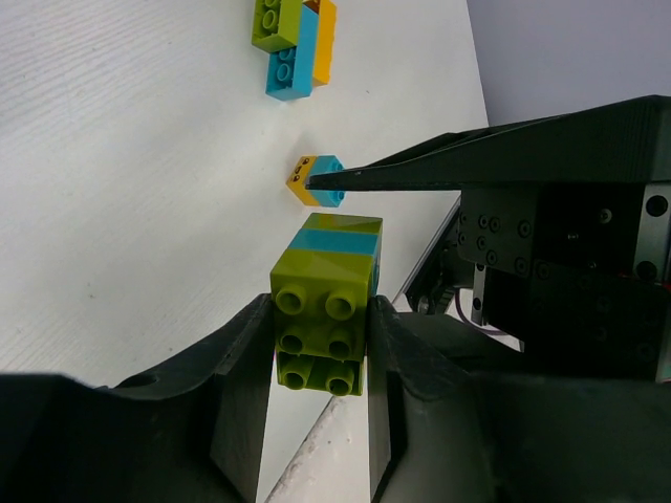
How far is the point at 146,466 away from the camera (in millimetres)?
55

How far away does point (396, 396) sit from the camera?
0.07 m

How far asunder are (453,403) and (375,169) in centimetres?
12.2

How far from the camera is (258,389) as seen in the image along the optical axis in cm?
11.7

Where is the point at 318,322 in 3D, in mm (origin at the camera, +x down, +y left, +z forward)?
(21, 4, 134)

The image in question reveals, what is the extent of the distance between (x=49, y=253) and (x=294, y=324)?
6.77 inches

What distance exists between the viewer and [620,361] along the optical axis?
127mm

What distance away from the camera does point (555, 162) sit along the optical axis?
123mm

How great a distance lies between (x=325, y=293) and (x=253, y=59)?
250 millimetres

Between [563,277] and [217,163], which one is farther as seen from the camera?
[217,163]

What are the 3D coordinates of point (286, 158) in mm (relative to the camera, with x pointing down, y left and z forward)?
(-84, 38, 350)

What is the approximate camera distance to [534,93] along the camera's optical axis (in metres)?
0.65

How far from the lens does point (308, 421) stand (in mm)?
418

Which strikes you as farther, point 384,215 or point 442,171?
point 384,215

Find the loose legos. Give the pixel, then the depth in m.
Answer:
[295, 47], 0.307 m

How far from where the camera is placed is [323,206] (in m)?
0.36

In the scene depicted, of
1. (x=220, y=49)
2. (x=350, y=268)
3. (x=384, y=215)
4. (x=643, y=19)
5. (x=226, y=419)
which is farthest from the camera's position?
(x=643, y=19)

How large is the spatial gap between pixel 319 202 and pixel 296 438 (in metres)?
0.23
